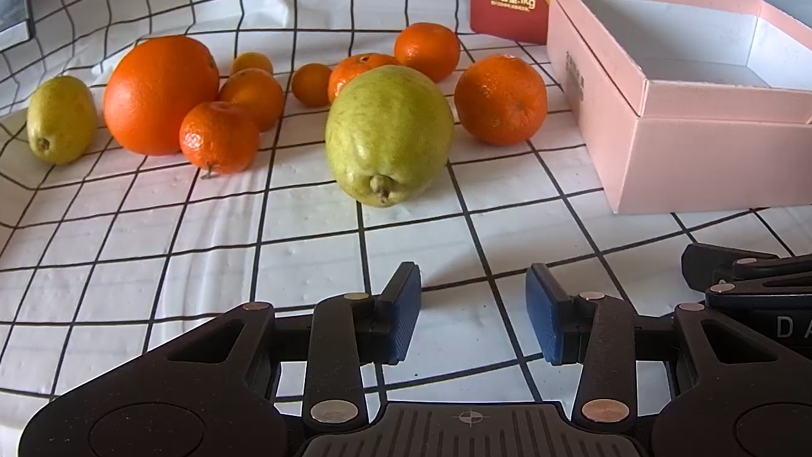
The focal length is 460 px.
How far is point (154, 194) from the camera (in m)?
0.217
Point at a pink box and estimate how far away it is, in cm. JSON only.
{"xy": [701, 98], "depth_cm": 17.2}
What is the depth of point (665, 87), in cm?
17.0
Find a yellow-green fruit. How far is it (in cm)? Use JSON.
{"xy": [391, 123], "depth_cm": 18.4}
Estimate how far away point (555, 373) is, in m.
0.142
